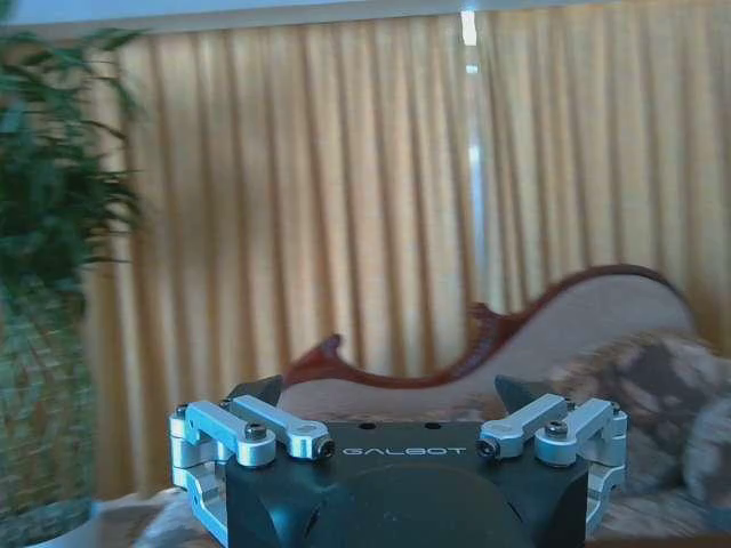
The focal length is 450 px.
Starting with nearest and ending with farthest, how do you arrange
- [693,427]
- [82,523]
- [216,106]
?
[693,427], [82,523], [216,106]

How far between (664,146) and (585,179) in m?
0.42

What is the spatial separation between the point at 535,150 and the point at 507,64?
17.51 inches

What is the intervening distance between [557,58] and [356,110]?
3.406 feet

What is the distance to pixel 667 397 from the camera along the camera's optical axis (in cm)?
136.9

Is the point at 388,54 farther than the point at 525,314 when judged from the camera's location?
Yes

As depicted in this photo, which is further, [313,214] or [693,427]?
[313,214]

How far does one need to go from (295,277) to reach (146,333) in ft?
2.58

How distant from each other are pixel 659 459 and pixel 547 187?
135.3 cm

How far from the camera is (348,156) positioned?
219.7 centimetres

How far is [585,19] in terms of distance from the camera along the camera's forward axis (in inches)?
87.40

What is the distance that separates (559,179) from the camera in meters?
2.24

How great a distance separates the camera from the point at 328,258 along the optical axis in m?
2.22

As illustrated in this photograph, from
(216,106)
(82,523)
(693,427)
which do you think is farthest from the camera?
(216,106)

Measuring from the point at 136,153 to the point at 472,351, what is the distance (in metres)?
1.84

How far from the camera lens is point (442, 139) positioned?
2188 millimetres

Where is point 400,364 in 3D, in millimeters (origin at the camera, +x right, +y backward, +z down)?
(163, -2225, 420)

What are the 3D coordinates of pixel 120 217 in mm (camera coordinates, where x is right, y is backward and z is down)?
(-985, -1782, -249)

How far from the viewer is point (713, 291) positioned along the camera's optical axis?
7.290 feet

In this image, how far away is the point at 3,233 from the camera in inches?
55.99

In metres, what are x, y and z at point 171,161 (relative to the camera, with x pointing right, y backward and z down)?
(-0.959, -2.194, -0.581)

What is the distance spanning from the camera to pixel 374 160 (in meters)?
2.20

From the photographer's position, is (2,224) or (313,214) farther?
(313,214)
